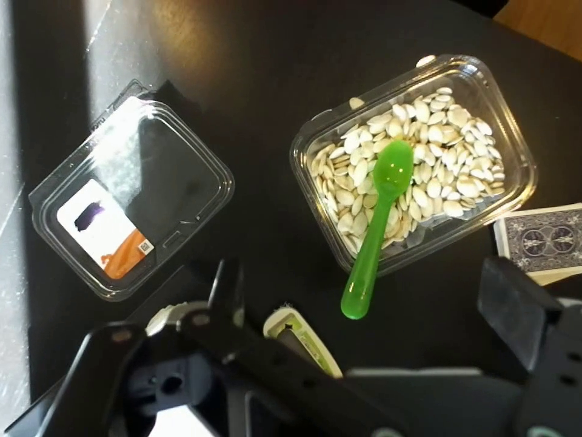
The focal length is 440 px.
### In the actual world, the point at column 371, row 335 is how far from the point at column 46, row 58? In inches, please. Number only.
16.6

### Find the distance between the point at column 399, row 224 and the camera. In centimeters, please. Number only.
39.1

